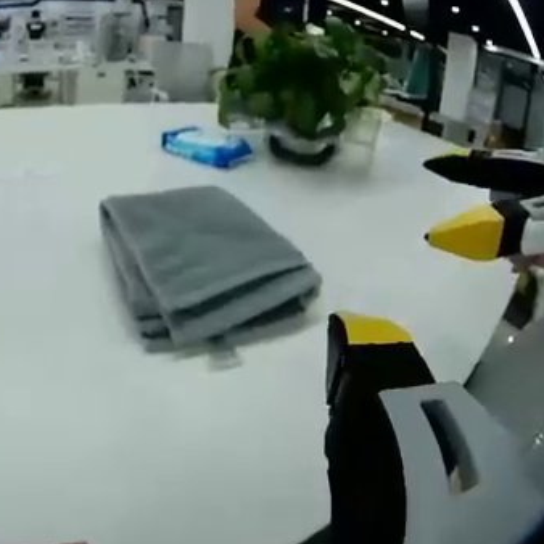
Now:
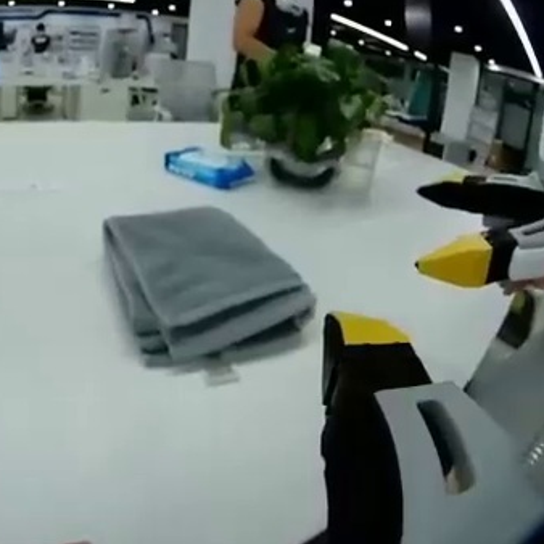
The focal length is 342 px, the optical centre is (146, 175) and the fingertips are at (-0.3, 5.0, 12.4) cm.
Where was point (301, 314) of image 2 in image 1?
[306, 293]
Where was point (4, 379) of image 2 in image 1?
[1, 370]
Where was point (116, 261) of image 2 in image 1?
[114, 243]
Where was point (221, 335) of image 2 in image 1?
[224, 317]
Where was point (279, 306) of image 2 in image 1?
[283, 285]
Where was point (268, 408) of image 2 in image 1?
[273, 393]
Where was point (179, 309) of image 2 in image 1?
[179, 292]
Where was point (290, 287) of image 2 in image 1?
[294, 266]
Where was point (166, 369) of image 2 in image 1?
[167, 354]
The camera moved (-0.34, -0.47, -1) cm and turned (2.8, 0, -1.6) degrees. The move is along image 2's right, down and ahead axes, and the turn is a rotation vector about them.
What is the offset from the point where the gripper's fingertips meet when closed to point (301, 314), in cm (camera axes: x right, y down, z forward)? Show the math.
In image 1: (306, 293)
Lens distortion: too large to triangulate
Estimated depth ~ 28.4 cm
Right of the camera ~ 14.9 cm
Down from the camera ~ 13.4 cm
From the fingertips = (right, down, depth) - fingertips = (14.9, 13.4, 28.4) - (-0.3, 5.0, 12.4) = (15.2, 8.4, 16.0) cm
Is that point where the fingertips would close? no
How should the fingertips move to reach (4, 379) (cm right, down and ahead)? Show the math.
In image 1: (1, 370)
Lens distortion: significant, but it mostly cancels in the depth
Corrected for the turn = (1, 370) rotated by (-2.8, 0, 1.6) degrees = (-9, 388)
Shift in x = -9 - 4 = -13 px
Pixels from centre = -9 - 146 = -155 px
Depth = (focal length * move right - pixels from centre * move ahead) / shift = (342 * (-0.34) - (-155) * (-1)) / (-13) = (-116.28 - 155) / (-13) = -271.28 / (-13) = 20.9 cm
Right of the camera ~ -10.9 cm
Down from the camera ~ 15.5 cm
From the fingertips = (right, down, depth) - fingertips = (-10.9, 15.5, 20.9) - (-0.3, 5.0, 12.4) = (-10.6, 10.5, 8.5) cm
Is that point where the fingertips would close? no
